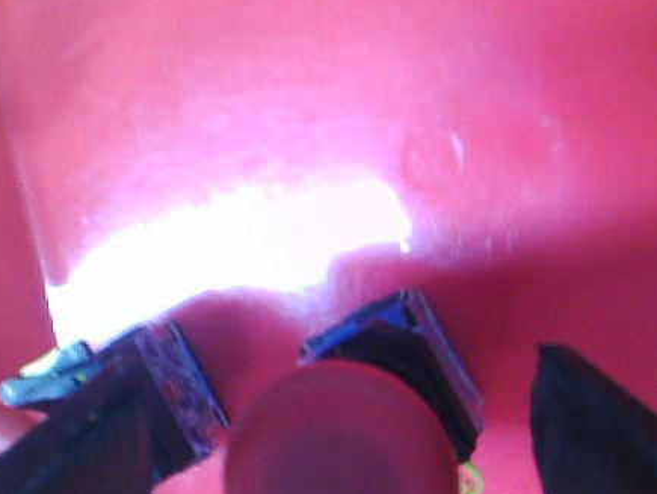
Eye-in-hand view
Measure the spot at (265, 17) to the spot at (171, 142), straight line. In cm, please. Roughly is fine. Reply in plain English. The distance from the spot at (265, 17) to the spot at (171, 142) is 4 centimetres.
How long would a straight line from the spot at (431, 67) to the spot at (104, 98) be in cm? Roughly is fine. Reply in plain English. The distance from the spot at (431, 67) to the spot at (104, 98) is 9 centimetres.
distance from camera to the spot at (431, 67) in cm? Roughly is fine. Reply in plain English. In camera coordinates, the spot at (431, 67) has a depth of 18 centimetres.
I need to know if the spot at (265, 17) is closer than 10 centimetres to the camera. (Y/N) N
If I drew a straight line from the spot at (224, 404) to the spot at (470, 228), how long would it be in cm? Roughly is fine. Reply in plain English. A string stretched from the spot at (224, 404) to the spot at (470, 228) would measure 8 centimetres.
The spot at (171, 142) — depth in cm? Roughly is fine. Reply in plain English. The camera is separated from the spot at (171, 142) by 20 centimetres.
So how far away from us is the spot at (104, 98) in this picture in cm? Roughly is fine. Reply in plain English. The camera's distance to the spot at (104, 98) comes out to 20 centimetres.
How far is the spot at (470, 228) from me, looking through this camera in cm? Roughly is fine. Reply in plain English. In camera coordinates, the spot at (470, 228) has a depth of 19 centimetres.
